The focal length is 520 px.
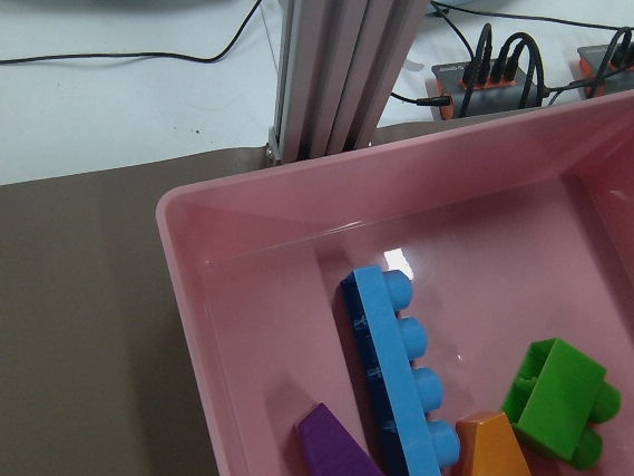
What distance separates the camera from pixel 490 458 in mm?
298

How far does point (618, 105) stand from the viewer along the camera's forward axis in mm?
314

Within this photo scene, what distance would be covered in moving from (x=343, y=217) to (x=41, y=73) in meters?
0.35

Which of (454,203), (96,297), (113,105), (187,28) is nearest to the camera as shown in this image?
(96,297)

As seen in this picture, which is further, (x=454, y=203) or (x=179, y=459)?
(x=454, y=203)

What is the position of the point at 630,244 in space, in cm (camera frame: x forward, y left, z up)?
(37.8, -23.0, -0.5)

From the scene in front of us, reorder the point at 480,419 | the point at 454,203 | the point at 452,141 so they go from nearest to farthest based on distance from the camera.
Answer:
1. the point at 452,141
2. the point at 480,419
3. the point at 454,203

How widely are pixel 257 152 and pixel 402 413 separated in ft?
0.66

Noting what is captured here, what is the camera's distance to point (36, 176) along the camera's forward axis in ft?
1.51

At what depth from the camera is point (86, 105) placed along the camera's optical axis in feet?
1.61

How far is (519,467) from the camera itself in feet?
0.98

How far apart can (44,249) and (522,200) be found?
0.34 m

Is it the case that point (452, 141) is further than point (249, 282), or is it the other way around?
point (249, 282)

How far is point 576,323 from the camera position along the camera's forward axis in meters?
0.36

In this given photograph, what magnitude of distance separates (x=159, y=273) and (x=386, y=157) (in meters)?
0.17

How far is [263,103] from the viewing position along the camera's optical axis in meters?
0.52

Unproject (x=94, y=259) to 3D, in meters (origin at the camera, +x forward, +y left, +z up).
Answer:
(0.337, 0.144, -0.014)

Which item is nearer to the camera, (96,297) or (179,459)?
(179,459)

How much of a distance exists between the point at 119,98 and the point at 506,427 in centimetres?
43.4

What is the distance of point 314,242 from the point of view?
1.180ft

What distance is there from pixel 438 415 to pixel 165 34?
44.3cm

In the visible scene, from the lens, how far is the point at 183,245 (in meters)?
0.28

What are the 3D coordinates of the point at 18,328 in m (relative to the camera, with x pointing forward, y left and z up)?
(0.317, 0.183, -0.055)
